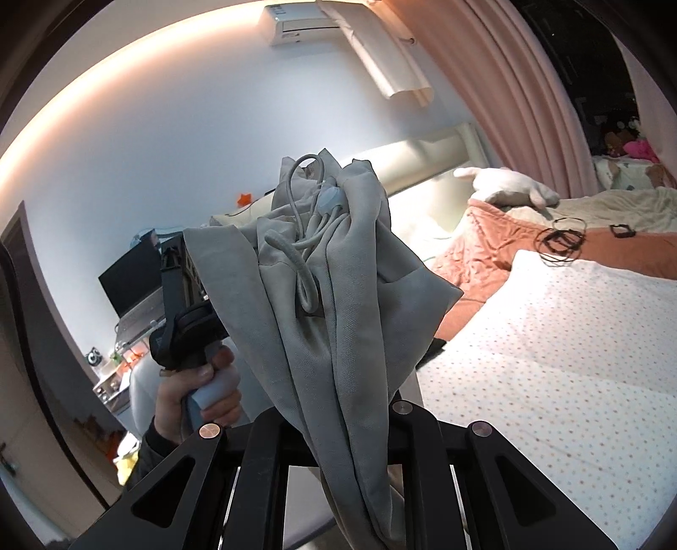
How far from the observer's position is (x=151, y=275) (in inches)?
34.21

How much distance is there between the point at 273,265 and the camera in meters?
0.086

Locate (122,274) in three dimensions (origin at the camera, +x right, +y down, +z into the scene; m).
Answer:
(-0.919, -0.077, 0.810)

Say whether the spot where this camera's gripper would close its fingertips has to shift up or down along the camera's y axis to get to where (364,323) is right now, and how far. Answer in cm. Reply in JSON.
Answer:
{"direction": "up", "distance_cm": 2.8}

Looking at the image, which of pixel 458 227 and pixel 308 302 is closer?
pixel 308 302

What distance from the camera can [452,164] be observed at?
140.3 centimetres

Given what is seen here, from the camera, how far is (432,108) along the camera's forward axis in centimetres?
142.6

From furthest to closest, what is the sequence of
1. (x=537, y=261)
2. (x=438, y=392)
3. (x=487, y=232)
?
(x=487, y=232) > (x=537, y=261) > (x=438, y=392)

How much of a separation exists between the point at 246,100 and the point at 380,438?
1431mm

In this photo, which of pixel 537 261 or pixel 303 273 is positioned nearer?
pixel 303 273

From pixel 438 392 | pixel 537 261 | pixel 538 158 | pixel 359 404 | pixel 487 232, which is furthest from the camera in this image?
pixel 538 158

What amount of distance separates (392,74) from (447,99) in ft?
2.113

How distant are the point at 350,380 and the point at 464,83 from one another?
6.510ft

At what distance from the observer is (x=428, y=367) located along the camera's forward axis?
65.3 centimetres

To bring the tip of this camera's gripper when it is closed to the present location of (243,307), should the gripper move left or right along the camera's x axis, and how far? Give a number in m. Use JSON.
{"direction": "left", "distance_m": 0.032}

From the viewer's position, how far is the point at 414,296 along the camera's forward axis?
91mm

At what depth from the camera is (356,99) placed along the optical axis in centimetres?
121.1

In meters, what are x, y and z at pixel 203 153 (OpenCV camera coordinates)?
(-0.626, -0.635, 0.945)

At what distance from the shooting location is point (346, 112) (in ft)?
3.944

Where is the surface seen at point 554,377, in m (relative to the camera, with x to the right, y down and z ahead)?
(0.450, 0.178, 0.395)

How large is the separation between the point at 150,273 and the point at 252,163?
0.668 metres

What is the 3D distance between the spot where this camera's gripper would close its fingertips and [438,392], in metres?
0.521

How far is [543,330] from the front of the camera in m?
0.535

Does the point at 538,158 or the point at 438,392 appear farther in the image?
the point at 538,158

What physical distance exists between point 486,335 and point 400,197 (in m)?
0.877

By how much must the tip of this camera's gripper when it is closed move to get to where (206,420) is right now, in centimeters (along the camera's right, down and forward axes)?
(-16.5, 11.8, 13.0)

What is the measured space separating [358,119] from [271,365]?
5.038 feet
